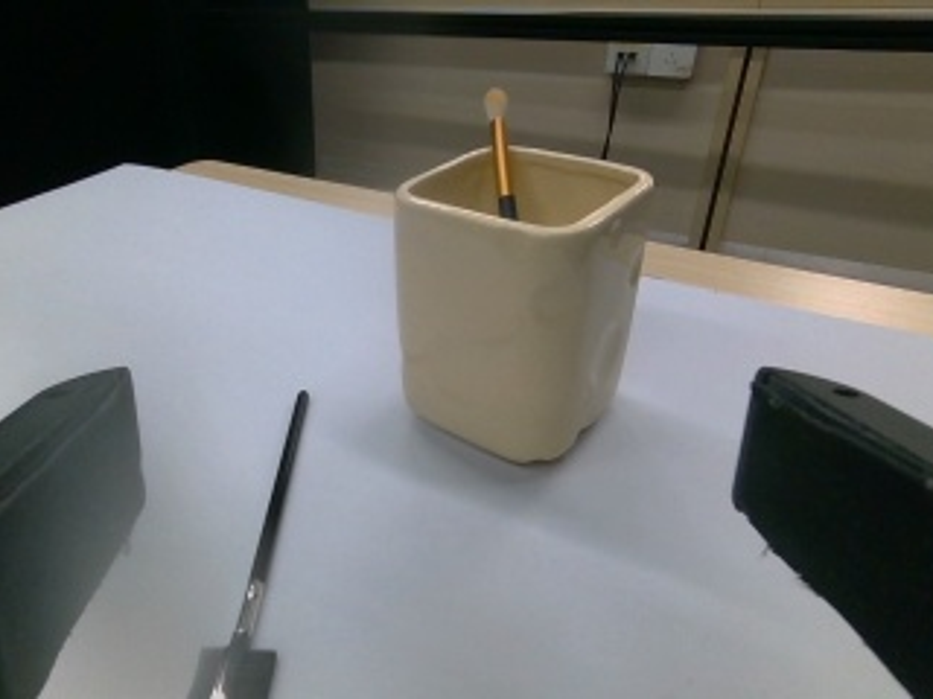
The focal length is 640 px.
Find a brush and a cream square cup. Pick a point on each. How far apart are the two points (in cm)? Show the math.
Brush: at (497, 97), depth: about 28.1 cm
Cream square cup: at (517, 286), depth: about 22.1 cm
Offset across the image: about 9.0 cm
Depth offset = 28.1 - 22.1 = 6.0 cm
Distance = sqrt(offset across the image^2 + depth offset^2) = sqrt(9.0^2 + 6.0^2) = 10.8 cm
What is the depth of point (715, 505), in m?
0.25
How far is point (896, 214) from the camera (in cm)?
121.0
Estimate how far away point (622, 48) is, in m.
1.29
